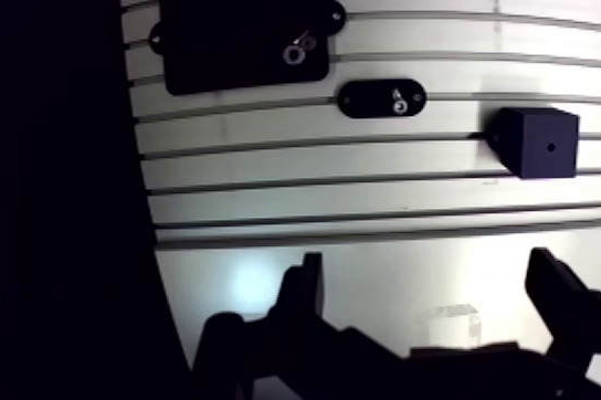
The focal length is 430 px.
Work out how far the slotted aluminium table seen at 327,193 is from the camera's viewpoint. Around 53.4cm.
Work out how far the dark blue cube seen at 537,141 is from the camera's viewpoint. Around 43.9cm.
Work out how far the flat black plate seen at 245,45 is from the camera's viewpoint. Around 46.1cm.
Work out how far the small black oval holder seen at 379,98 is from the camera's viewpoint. Around 48.0cm.
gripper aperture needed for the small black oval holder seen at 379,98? Around 4.6cm.
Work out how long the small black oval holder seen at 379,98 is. Around 10.6cm.
